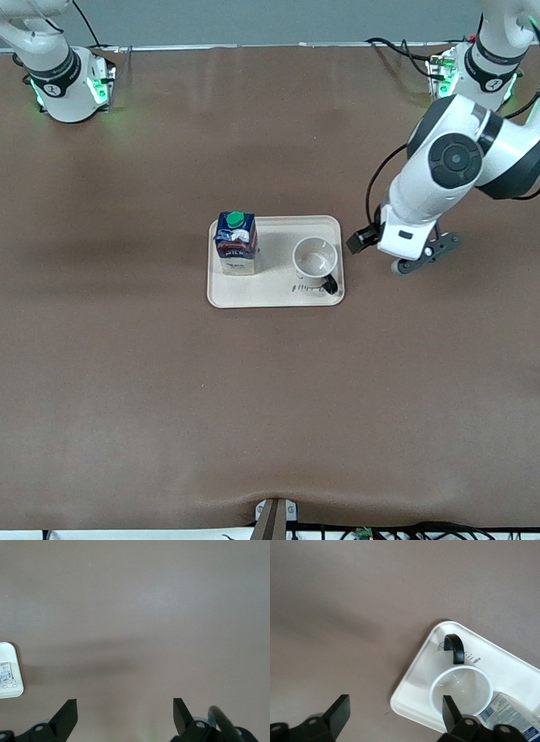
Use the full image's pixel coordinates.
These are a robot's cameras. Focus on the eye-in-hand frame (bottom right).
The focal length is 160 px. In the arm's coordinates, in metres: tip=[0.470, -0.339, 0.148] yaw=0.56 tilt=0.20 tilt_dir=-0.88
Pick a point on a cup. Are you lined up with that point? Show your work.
Cup: pixel (462, 691)
Going straight down, the gripper lands at: (398, 653)
Gap right in the picture ≈ 0.113 m
Gap up in the picture ≈ -0.063 m
Picture right, in the arm's axes = (cos(yaw), sin(yaw)) = (cos(0.56), sin(0.56)) = (0.847, 0.531)
Picture up, in the arm's axes = (-sin(yaw), cos(yaw)) = (-0.531, 0.847)
Move = gap right · picture right + gap up · picture up = 0.113 · (0.847, 0.531) + (-0.063) · (-0.531, 0.847) = (0.129, 0.007) m
New position = tip + move = (0.470, -0.339) + (0.129, 0.007) = (0.599, -0.332) m
Distance to move = √(0.129² + 0.007²) = 0.129 m
Lined up (within 0.02 m)? 0.129 ≥ 0.02, so no
